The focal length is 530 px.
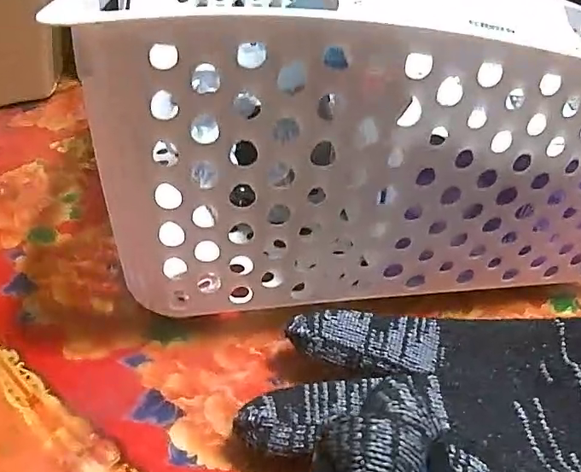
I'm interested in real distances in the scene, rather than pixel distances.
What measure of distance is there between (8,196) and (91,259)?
93 millimetres

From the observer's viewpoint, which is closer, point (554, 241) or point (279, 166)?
point (279, 166)

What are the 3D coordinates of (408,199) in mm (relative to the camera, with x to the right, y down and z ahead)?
(38, -13, 171)

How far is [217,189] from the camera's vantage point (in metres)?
0.158

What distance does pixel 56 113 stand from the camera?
378mm

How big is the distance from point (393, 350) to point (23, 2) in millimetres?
379

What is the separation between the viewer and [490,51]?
136mm

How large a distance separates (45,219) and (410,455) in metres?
0.232

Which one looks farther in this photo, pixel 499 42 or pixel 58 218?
pixel 58 218

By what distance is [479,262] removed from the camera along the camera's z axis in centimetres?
20.2

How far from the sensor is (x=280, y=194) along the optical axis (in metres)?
0.162

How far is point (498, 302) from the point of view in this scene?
225mm

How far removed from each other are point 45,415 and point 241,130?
119mm

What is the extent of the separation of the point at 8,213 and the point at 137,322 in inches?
4.91

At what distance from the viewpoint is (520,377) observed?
0.148 m

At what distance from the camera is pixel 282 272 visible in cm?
18.7

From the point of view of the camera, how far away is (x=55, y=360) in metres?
0.187

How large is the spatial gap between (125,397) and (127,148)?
87 millimetres

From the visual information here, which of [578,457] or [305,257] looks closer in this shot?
[578,457]

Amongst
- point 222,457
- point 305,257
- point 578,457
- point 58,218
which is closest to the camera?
point 578,457

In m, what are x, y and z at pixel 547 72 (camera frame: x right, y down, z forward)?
(0.075, -0.053, 0.142)

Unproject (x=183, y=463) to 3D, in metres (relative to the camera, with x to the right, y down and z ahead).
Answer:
(-0.037, 0.071, 0.156)

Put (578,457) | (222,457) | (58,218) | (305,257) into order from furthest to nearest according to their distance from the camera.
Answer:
(58,218) → (305,257) → (222,457) → (578,457)
